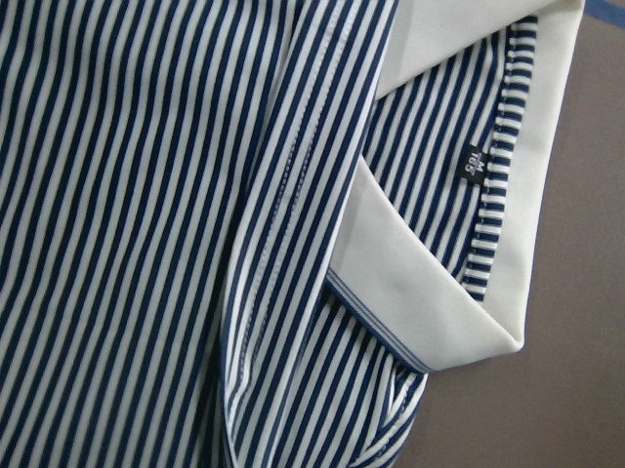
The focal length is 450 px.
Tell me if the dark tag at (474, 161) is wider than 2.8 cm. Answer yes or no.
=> no
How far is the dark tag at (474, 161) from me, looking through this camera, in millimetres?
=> From where the picture was taken, the dark tag at (474, 161) is about 195 mm away.
